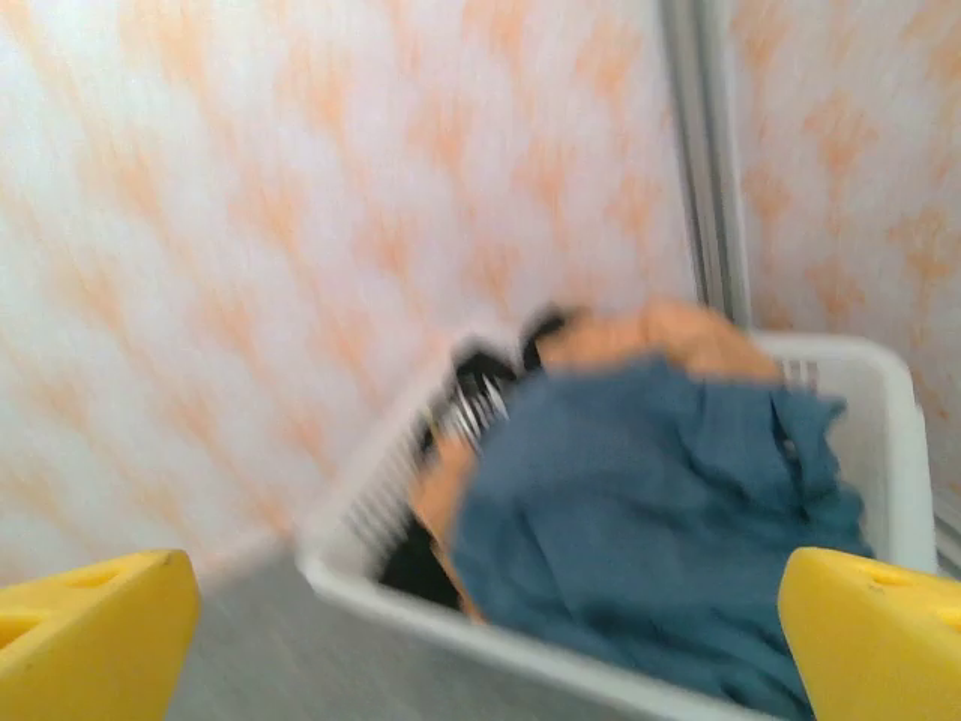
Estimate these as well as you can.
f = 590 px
[request] Could you estimate how far the slate-blue t-shirt located at 646,511 is from the fingertips of the gripper? Report lengths in cm. Answer in JSON.
[reply] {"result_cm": 24.5}
[request] In the robot's wrist image, does the tool tip move up or down to aim at the basket located at 496,631? Answer in JSON.
[reply] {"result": "down"}
[request] Need the left-right offset of the basket located at 496,631 wrt the fingertips. Report lengths in cm. Answer in JSON. Positive means right.
[reply] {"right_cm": 0.5}
[request] Distance from the jaw tips to the basket located at 496,631 along the approach axis? Report lengths in cm. Answer in JSON.
[reply] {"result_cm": 15.2}
